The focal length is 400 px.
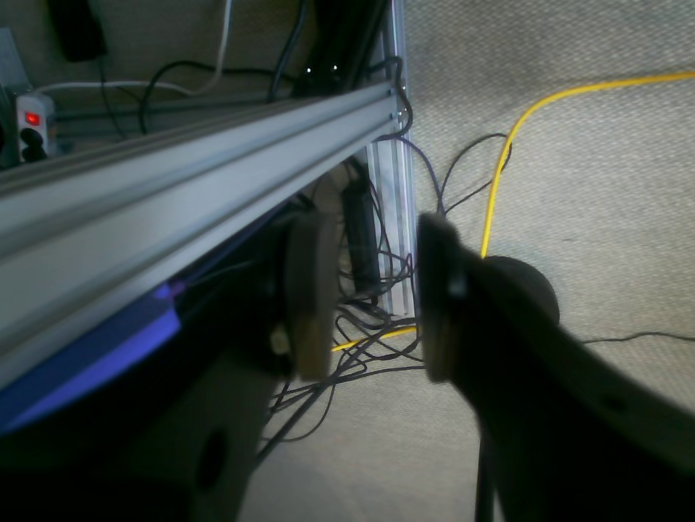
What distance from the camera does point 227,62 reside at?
0.759m

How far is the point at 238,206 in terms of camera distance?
0.976 feet

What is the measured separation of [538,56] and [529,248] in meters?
0.321

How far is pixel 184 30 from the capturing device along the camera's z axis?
0.759 metres

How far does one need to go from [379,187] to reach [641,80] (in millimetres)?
434

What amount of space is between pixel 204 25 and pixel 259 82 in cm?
13.8

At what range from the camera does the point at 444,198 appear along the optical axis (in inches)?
29.24

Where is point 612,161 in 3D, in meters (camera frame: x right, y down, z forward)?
(0.428, -0.161, 0.612)

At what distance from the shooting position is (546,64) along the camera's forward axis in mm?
592

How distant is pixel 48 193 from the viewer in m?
0.183

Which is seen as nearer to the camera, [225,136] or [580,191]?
[225,136]

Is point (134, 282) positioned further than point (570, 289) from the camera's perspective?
No

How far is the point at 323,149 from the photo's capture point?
421 millimetres

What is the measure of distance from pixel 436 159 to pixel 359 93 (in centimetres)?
24.3

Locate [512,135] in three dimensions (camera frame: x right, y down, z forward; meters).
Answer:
(0.278, -0.211, 0.648)

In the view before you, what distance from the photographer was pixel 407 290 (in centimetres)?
78.9

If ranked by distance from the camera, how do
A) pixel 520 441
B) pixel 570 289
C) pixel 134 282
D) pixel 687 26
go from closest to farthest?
pixel 520 441, pixel 134 282, pixel 687 26, pixel 570 289

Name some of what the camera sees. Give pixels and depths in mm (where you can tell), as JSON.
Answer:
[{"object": "yellow cable", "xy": [561, 95]}, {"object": "power strip", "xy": [31, 123]}, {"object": "aluminium rail", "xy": [127, 189], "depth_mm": 218}]
